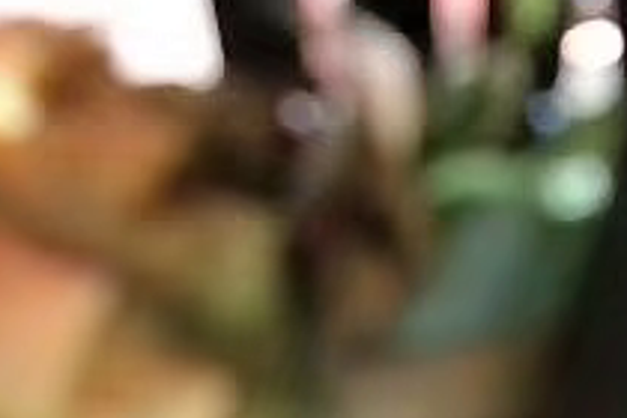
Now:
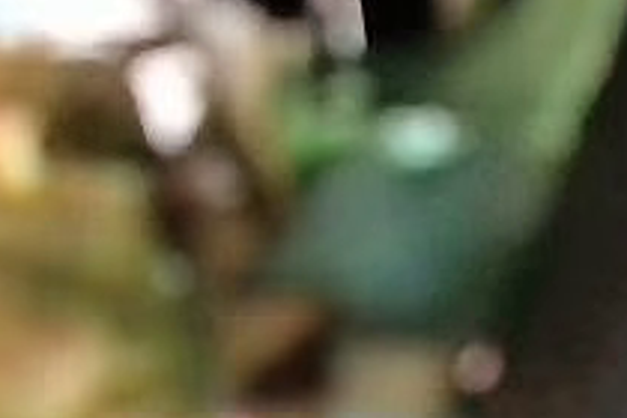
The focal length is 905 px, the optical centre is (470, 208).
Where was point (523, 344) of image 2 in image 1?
on the gripper
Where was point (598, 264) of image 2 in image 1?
on the gripper
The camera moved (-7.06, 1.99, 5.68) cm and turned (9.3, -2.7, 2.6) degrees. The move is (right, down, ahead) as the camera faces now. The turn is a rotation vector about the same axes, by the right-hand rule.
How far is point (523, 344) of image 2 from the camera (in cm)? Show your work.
Same point in image 1: it moves with the camera, so can't triangulate
Estimated depth: about 7.6 cm
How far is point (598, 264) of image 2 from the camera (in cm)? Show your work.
Same point in image 1: it moves with the camera, so can't triangulate
Estimated depth: about 6.6 cm
